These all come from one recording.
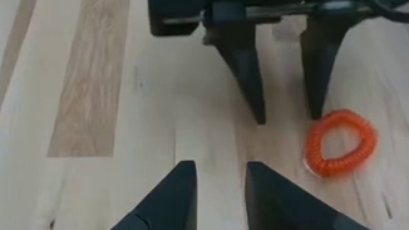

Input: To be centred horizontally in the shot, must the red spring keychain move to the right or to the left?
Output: Left.
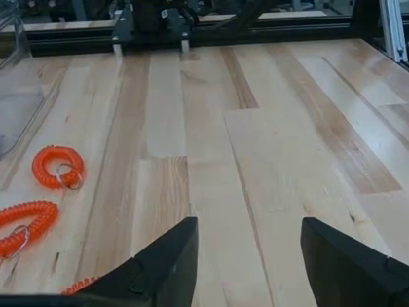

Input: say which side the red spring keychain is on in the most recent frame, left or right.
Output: Left.
